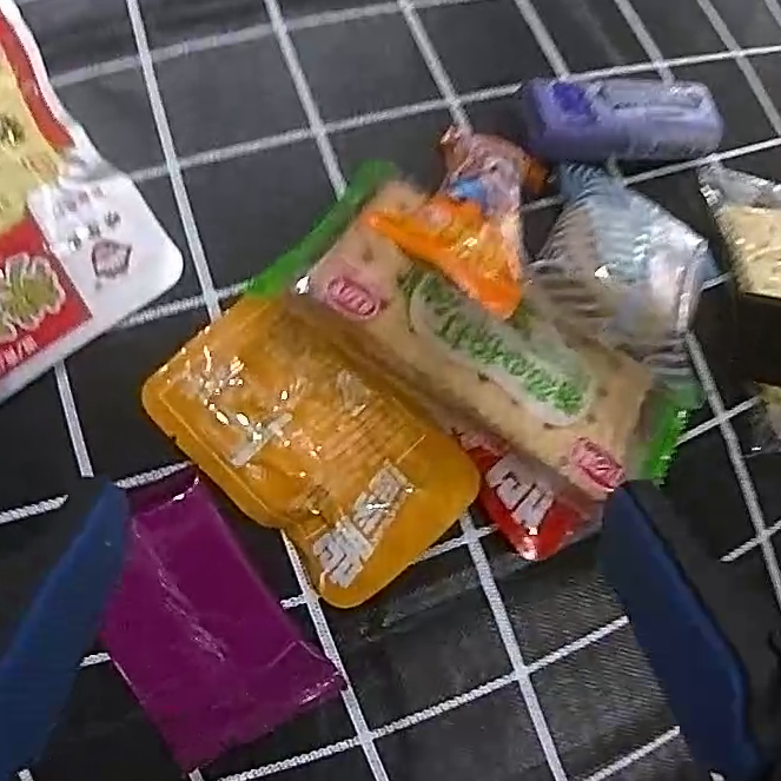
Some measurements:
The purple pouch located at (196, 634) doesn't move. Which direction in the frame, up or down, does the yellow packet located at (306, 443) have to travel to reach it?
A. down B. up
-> A
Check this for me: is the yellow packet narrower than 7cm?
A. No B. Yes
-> B
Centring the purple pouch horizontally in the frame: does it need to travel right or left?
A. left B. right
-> B
